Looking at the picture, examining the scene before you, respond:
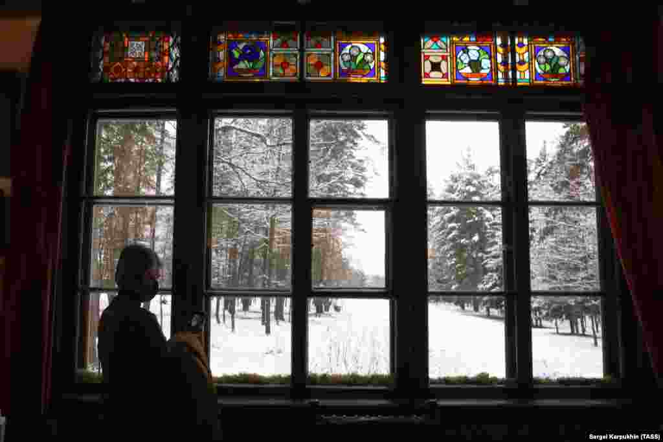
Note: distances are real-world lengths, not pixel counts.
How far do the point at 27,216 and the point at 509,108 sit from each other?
2.85 m

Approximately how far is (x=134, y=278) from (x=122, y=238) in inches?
45.3

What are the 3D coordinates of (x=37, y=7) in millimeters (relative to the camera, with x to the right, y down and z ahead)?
(-1750, -1274, 2607)

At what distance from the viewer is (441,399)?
8.25ft

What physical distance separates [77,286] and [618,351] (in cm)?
325

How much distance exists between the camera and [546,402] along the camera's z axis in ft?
8.13

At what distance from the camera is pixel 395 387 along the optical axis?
8.36ft

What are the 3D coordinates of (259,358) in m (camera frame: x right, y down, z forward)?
(-0.42, 0.82, 2.60)

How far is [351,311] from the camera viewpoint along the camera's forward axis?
260 cm

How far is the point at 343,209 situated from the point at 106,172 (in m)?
1.48

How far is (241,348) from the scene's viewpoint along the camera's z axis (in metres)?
2.60

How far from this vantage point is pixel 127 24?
2744 millimetres

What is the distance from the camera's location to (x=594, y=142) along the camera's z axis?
2504 mm

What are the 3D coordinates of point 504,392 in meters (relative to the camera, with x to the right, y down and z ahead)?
(1.01, 1.00, 2.56)

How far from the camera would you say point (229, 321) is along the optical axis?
103 inches

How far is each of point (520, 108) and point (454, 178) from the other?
0.59 m

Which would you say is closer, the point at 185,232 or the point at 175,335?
the point at 175,335

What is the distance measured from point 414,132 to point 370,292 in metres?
0.99

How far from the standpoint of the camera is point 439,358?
2607mm

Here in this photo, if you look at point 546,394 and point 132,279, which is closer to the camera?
point 132,279
